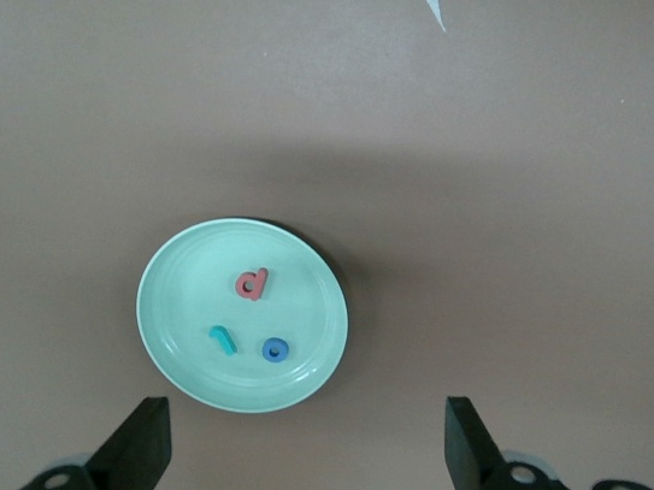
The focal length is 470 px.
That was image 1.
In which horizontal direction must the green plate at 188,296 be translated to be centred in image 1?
Right.
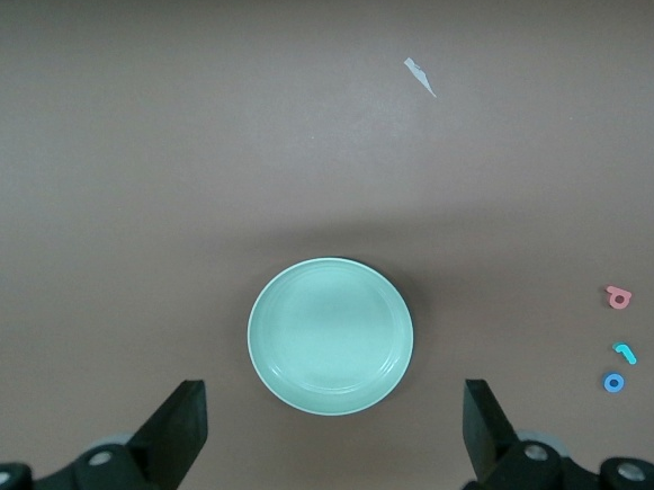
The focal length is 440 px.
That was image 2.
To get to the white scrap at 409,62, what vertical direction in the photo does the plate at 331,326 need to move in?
Up.
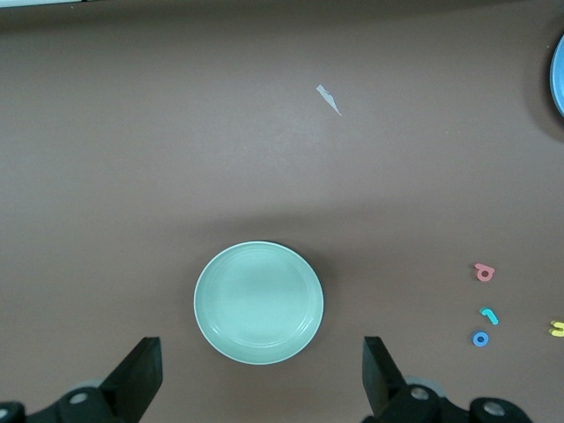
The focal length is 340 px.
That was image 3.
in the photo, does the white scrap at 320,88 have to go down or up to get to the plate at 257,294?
Down.
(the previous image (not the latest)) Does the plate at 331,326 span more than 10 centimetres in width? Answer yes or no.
Yes.
